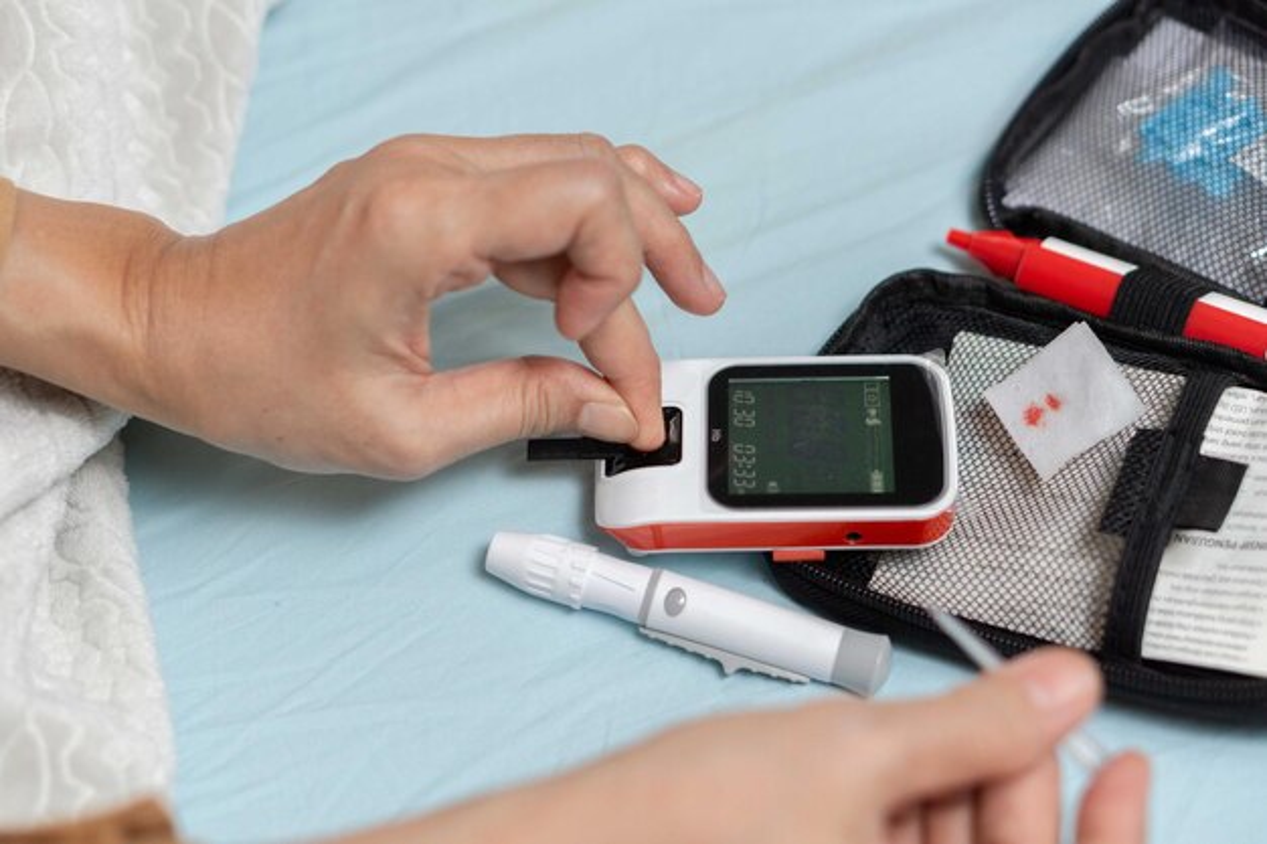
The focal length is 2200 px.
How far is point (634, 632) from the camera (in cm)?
55.8
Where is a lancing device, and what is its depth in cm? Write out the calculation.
Location: (691, 614)
Edges: (488, 549), (885, 674)
Apparent size = sqrt((885 - 488)^2 + (674 - 549)^2) = 416 px
Real size: about 10.3 cm
Distance from the camera = focal length * real size / apparent size = 2200 * 10.3 / 416 = 54.5 cm
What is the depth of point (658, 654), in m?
0.555
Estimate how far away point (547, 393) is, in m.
0.544
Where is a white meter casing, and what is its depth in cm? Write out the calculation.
Location: (790, 458)
Edges: (596, 486), (952, 438)
Apparent size = sqrt((952 - 596)^2 + (486 - 438)^2) = 359 px
Real size: about 8.9 cm
Distance from the camera = focal length * real size / apparent size = 2200 * 8.9 / 359 = 54.5 cm
